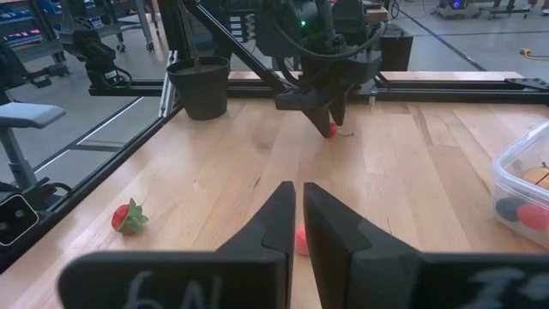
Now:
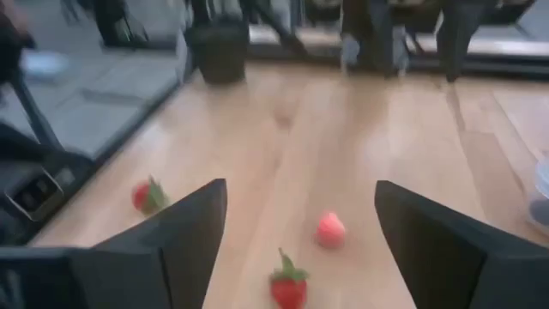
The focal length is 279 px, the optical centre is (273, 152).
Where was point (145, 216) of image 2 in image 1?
[124, 239]
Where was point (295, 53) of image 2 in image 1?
[274, 89]
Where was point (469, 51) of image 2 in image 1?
[430, 79]
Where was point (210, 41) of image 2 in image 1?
[192, 77]
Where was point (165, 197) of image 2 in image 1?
[144, 218]
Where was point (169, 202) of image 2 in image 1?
[149, 224]
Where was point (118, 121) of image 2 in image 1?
hidden
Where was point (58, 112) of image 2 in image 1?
[44, 163]
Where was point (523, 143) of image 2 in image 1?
[485, 153]
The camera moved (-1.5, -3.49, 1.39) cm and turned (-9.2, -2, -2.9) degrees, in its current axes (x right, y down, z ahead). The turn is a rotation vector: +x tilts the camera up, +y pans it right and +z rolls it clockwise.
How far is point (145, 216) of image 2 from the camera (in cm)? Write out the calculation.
In image 1: (124, 239)
Lens distortion: small
Corrected for the turn = (124, 239) rotated by (9.2, 2, 2.9) degrees = (138, 184)
Shift in y = 184 - 216 = -32 px
Pixels from centre = 184 - 152 = 32 px
Depth = (focal length · move down - pixels from centre · move ahead) / shift = (279 · (-3.49) - 32 · 1.39) / (-32) = (-973.71 - 44.48) / (-32) = -1018.19 / (-32) = 31.8 cm
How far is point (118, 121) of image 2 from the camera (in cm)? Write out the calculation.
In image 1: hidden, so can't triangulate
Estimated depth ≈ 194.7 cm
